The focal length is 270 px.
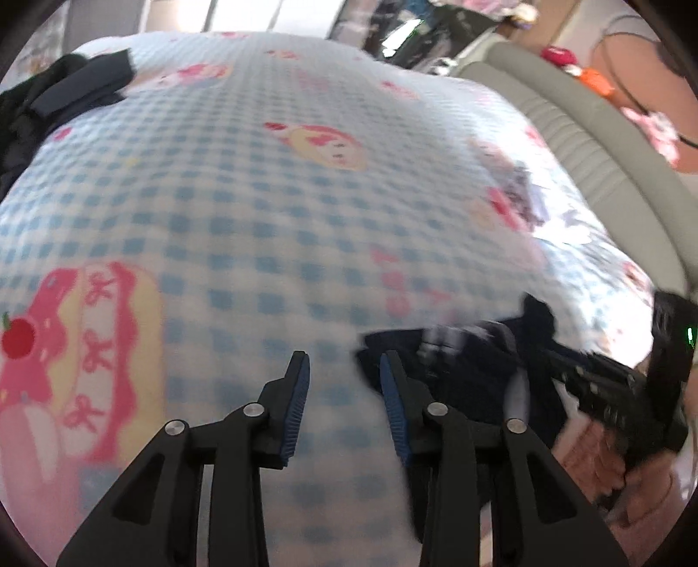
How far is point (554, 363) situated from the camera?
0.479 feet

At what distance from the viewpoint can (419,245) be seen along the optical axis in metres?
0.23

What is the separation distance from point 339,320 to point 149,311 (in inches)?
4.32

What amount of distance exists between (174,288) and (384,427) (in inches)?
5.47

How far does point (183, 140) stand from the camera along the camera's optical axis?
215 mm

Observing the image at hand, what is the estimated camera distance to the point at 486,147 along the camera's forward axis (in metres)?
0.55

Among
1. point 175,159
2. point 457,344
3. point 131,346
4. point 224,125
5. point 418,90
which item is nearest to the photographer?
point 131,346

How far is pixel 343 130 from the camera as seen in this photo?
1.105 feet

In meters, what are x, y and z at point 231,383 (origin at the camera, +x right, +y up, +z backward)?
(-0.054, -0.046, -0.118)

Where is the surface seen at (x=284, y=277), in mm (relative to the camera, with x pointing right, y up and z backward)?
(-36, 7, -164)

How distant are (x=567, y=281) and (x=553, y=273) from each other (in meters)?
0.05

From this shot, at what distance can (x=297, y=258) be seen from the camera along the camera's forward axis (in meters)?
0.18

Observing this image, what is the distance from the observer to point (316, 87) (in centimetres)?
44.4

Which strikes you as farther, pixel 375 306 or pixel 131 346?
pixel 375 306

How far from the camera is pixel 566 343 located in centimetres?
23.5

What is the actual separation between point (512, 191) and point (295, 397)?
54.0cm

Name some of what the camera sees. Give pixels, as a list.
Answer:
- padded grey headboard (602, 144)

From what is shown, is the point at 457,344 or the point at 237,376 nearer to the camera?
the point at 237,376
